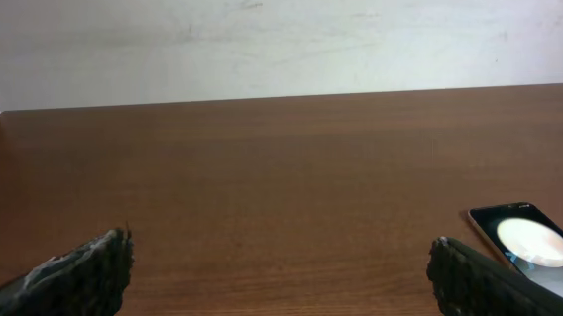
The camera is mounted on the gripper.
The gripper needs to line up with the phone; what side-to-side move does that take? Use a full sentence.
Measured sideways from the fingers, the position of the phone is 0.223 meters to the right.
gripper pushed 0.21 meters where it points... still short of the phone? Reply YES or NO.
NO
